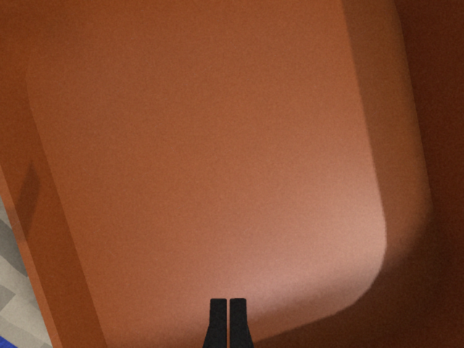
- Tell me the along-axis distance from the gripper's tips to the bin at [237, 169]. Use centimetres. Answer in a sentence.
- Along where the gripper points, the separation between its tips and the bin at [237, 169] is 14.5 cm.
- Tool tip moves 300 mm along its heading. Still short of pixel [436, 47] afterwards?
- no
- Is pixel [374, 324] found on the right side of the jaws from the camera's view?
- yes
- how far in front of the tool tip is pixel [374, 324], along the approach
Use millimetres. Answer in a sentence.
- The along-axis distance from the fingertips to pixel [374, 324] works out to 109 mm.
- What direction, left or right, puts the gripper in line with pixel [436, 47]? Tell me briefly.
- To reach pixel [436, 47], the hand has to go right.
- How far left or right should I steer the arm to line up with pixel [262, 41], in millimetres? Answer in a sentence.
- Compared with the fingertips, pixel [262, 41] sits off to the side by 24 mm to the right.
